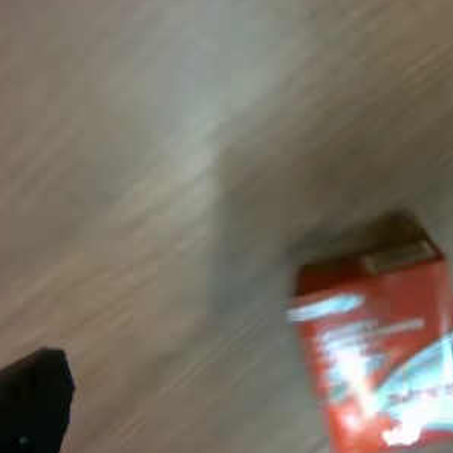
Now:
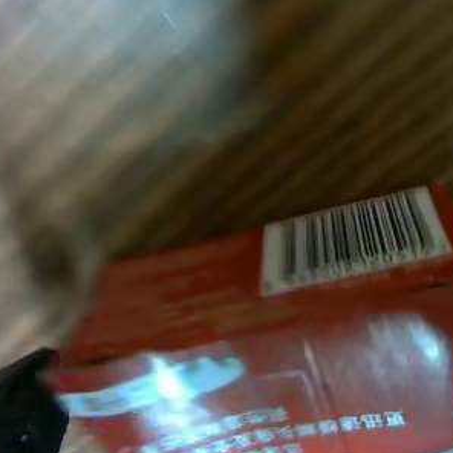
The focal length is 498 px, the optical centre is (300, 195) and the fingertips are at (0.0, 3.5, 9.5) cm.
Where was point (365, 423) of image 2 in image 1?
[408, 325]
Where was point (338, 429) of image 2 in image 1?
[398, 329]
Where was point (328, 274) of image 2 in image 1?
[389, 264]
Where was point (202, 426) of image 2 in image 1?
[345, 327]
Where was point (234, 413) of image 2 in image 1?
[358, 321]
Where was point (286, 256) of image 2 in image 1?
[372, 262]
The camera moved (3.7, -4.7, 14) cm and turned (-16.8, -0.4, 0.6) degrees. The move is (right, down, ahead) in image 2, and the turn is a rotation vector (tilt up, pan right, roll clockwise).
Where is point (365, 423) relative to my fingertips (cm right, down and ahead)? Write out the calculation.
In image 1: (408, 325)
Lens distortion: small
Without the rotation = (408, 325) rotated by (16.8, 0.4, -0.6) degrees = (409, 175)
Shift in y = 175 - 423 = -248 px
Pixels from centre = 175 - 195 = -20 px
Depth = (focal length × move down - pixels from centre × move ahead) / shift = (498 × (-4.7) - (-20) × 14) / (-248) = (-2340.6 - (-280)) / (-248) = -2060.6 / (-248) = 8.3 cm
Right of the camera = (x - centre x) × depth / focal length = (365 - 300) × 8.3 / 498 = 1.1 cm
Down from the camera = (y - centre y) × depth / focal length = (423 - 195) × 8.3 / 498 = 3.8 cm
Offset = (right, down, depth) - fingertips = (1.1, 3.8, 8.3) - (0.0, 3.5, 9.5) = (1.1, 0.3, -1.2) cm
Is that point where the fingertips would close? yes
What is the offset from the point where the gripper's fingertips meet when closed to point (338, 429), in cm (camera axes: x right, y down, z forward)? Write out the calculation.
In image 1: (398, 329)
Lens distortion: small
Without the rotation = (398, 329) rotated by (16.8, 0.4, -0.6) degrees = (399, 179)
Shift in y = 179 - 429 = -250 px
Pixels from centre = 179 - 195 = -16 px
Depth = (focal length × move down - pixels from centre × move ahead) / shift = (498 × (-4.7) - (-16) × 14) / (-250) = (-2340.6 - (-224)) / (-250) = -2116.6 / (-250) = 8.5 cm
Right of the camera = (x - centre x) × depth / focal length = (338 - 300) × 8.5 / 498 = 0.6 cm
Down from the camera = (y - centre y) × depth / focal length = (429 - 195) × 8.5 / 498 = 4.0 cm
Offset = (right, down, depth) - fingertips = (0.6, 4.0, 8.5) - (0.0, 3.5, 9.5) = (0.6, 0.5, -1.0) cm
Is that point where the fingertips would close? yes
